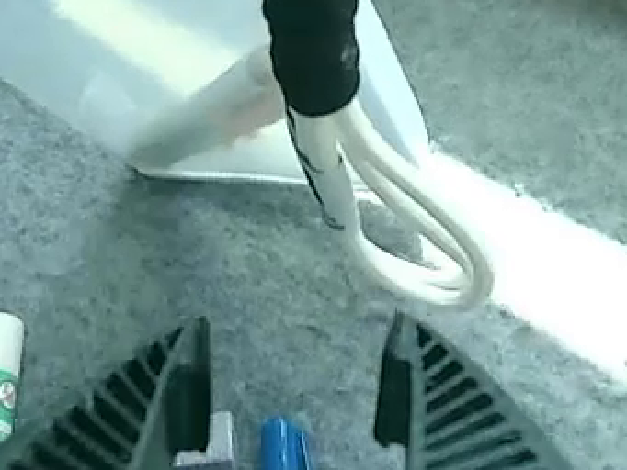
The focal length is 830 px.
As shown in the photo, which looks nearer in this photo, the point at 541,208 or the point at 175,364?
the point at 175,364

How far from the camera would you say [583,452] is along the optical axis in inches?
10.56

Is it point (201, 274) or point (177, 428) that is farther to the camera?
point (201, 274)

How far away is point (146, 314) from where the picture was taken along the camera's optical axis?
30.1 centimetres

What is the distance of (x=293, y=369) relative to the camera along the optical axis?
28.6 cm

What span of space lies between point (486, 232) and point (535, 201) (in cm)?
2.6

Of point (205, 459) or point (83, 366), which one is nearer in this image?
point (205, 459)

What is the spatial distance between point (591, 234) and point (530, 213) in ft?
0.076

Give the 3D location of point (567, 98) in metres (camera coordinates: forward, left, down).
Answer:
(0.366, -0.111, -0.060)

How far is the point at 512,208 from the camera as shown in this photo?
329 mm

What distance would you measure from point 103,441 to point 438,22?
336mm

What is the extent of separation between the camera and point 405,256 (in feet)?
1.033

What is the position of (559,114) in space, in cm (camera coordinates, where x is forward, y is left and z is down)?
(36.0, -10.6, -5.2)

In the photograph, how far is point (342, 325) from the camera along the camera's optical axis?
0.970ft

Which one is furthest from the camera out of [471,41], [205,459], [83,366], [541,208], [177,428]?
[471,41]

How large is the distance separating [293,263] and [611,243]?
119mm

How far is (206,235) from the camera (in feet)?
1.057

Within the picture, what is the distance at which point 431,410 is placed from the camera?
10.5 cm

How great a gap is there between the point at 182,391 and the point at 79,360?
0.603 feet

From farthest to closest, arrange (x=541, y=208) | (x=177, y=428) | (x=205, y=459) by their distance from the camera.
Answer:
(x=541, y=208), (x=205, y=459), (x=177, y=428)

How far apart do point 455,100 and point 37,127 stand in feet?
0.610

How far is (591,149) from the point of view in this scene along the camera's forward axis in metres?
0.347

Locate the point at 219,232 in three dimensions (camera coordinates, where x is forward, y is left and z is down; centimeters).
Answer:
(32.3, 3.7, -0.1)
